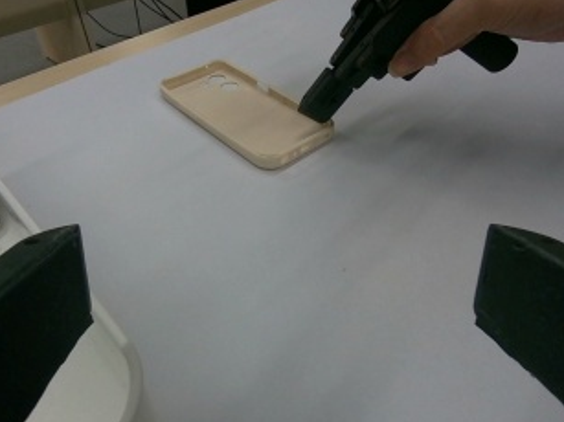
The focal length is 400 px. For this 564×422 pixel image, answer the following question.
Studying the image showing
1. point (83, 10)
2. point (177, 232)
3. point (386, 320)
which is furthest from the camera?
point (83, 10)

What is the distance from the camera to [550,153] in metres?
0.33

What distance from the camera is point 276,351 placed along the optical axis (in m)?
0.20

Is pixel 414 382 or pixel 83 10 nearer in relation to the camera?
pixel 414 382

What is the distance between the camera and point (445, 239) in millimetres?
263

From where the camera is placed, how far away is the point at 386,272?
0.24 m

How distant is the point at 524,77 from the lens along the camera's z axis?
41.7cm

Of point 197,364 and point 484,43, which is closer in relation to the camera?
point 197,364

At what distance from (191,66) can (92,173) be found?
0.19 m

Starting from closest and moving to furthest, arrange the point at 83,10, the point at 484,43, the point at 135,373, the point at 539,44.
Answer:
the point at 135,373, the point at 484,43, the point at 539,44, the point at 83,10

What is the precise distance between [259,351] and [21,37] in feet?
8.58

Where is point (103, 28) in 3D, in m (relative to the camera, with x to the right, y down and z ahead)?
(-0.955, -0.979, 2.047)

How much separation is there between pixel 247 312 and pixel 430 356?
96mm

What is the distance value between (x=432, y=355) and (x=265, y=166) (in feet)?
0.56

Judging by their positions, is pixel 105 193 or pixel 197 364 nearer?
pixel 197 364

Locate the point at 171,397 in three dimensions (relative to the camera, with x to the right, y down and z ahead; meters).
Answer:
(-0.052, 0.088, 0.184)

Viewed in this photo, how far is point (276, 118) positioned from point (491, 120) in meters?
0.19

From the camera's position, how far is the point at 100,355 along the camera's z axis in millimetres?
197

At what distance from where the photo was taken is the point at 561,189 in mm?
301

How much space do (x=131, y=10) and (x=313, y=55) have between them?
6.624 feet

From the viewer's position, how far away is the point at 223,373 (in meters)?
0.19

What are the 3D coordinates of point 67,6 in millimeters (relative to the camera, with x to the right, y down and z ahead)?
(-825, -787, 1454)

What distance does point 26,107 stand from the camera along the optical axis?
0.36m
